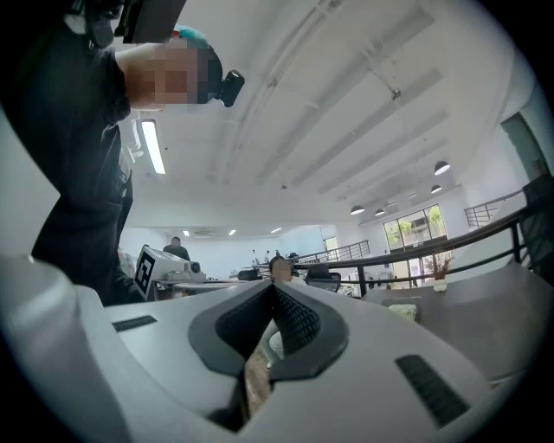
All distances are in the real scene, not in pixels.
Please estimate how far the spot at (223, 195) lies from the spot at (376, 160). 4.95 m
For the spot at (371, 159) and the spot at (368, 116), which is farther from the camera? the spot at (371, 159)
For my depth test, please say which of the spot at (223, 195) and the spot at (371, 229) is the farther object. the spot at (371, 229)
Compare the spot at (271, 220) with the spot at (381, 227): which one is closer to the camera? the spot at (271, 220)
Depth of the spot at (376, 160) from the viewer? 3.46 m
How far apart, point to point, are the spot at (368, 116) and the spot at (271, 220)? 3.86 m
